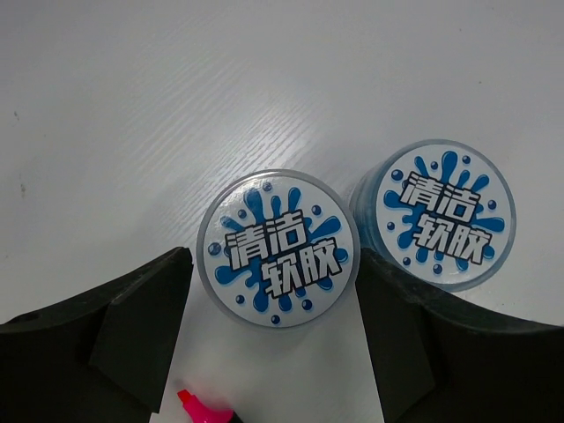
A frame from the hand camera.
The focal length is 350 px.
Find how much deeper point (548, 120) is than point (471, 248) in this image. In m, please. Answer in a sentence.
Behind point (471, 248), at a greater camera distance, sits point (548, 120), by 0.09 meters.
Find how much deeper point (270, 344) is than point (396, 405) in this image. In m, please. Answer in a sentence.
Behind point (396, 405), at a greater camera distance, sits point (270, 344), by 0.10 meters.
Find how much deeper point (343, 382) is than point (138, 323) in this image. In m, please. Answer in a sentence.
Behind point (138, 323), at a greater camera distance, sits point (343, 382), by 0.10 meters.
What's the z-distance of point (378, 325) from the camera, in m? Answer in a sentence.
The camera's distance to point (378, 325) comes out to 0.11 meters.
